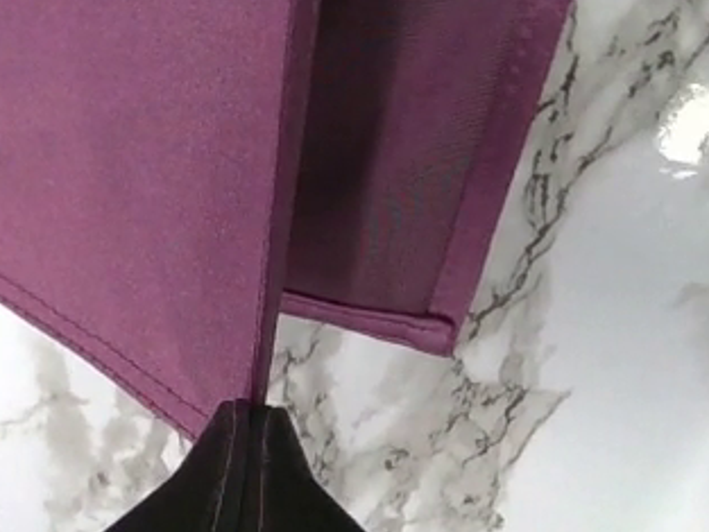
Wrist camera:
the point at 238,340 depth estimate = 20 cm
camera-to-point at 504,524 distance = 22 cm
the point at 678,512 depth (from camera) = 20 cm
